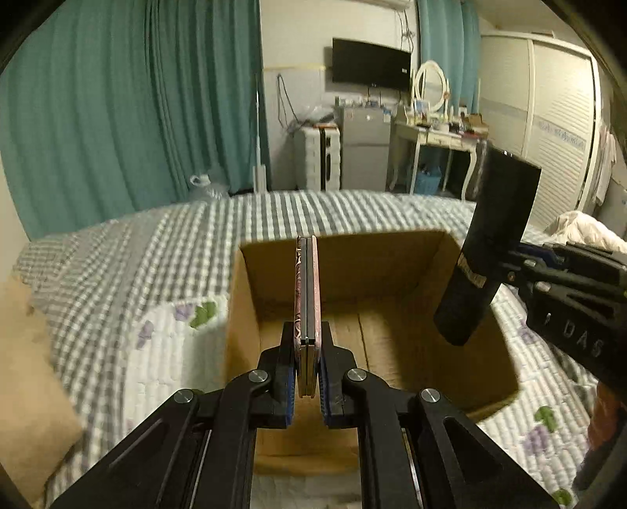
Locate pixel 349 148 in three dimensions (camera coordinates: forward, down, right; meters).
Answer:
(1.575, -0.863, 0.318)

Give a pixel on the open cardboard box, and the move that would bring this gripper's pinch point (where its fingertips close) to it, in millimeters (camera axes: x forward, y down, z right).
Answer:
[392, 274], offset (112, -28, 91)

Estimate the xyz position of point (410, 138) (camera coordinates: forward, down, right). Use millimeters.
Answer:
(1553, -1012, 820)

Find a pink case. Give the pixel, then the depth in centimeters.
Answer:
[308,289], 9.1 centimeters

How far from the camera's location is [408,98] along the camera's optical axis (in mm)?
1543

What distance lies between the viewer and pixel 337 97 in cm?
153.9

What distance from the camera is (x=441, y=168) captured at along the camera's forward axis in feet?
6.179

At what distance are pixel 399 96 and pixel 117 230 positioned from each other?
2176mm

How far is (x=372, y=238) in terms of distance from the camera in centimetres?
20.8

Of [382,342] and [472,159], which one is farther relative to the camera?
[472,159]

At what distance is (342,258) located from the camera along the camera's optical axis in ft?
0.729

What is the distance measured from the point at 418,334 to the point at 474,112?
254.1 cm

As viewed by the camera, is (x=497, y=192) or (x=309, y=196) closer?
(x=497, y=192)

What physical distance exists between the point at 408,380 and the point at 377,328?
6.7 centimetres

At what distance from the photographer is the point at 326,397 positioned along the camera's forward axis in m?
0.071

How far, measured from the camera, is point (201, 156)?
1.699 meters

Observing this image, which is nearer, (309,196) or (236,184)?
(309,196)

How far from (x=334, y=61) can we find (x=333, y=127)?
64.0 centimetres

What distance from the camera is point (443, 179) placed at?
195.9 cm
